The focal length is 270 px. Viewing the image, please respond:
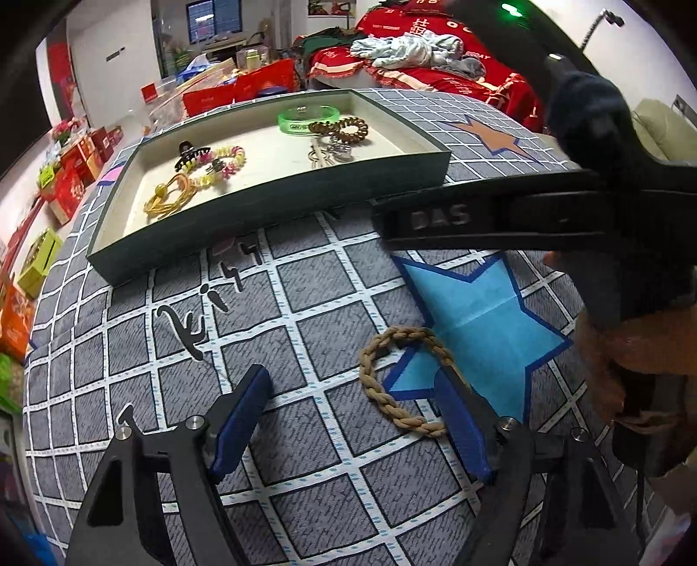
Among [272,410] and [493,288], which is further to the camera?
[493,288]

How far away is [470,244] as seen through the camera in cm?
7.5

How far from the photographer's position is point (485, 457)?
0.06m

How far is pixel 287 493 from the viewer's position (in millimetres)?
92

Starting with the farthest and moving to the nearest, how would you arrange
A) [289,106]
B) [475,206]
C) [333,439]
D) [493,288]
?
1. [289,106]
2. [493,288]
3. [333,439]
4. [475,206]

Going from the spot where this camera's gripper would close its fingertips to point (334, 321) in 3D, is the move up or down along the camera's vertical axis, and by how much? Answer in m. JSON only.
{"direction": "up", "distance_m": 0.023}

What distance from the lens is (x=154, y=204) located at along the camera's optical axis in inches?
7.03

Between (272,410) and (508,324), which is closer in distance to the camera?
(272,410)

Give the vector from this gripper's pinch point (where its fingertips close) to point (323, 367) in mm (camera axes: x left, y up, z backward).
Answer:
(13, 2, 6)

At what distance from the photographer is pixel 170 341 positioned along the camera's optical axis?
0.410ft

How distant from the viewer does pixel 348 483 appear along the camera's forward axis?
0.10 meters

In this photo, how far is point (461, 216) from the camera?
2.85 inches

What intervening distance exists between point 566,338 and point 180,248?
26.7cm

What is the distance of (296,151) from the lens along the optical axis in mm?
228

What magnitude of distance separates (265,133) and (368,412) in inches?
11.74

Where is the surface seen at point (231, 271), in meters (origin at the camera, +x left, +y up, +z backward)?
(0.074, 0.017, -0.154)

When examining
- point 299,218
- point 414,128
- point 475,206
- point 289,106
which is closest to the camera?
point 475,206

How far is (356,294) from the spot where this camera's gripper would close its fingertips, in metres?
0.04

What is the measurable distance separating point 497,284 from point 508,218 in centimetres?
10.9

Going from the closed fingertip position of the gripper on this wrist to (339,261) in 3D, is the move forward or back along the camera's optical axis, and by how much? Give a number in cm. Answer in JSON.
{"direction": "forward", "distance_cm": 2.9}

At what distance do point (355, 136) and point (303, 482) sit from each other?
0.28 m

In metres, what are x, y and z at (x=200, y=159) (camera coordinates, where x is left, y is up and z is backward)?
(0.153, 0.141, -0.215)

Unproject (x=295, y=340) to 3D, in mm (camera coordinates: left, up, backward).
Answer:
(28, -21, -131)

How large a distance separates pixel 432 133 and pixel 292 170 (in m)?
0.20

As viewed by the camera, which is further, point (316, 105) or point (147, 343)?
point (316, 105)

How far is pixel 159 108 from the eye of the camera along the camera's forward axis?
0.42 metres

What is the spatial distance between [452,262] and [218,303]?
14.6 centimetres
